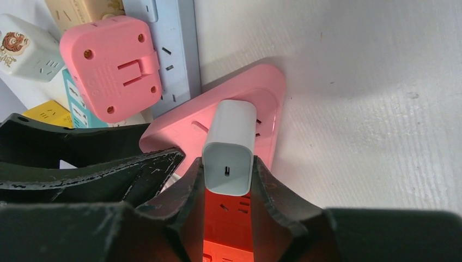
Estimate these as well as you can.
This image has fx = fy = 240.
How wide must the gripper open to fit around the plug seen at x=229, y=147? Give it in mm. 26 mm
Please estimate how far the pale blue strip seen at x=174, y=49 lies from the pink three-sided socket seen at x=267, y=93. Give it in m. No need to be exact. 0.08 m
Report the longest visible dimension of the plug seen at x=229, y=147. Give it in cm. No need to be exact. 6 cm
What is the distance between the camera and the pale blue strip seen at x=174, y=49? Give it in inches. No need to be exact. 7 in
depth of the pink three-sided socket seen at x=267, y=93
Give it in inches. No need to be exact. 6 in
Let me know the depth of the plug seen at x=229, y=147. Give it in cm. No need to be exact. 13 cm
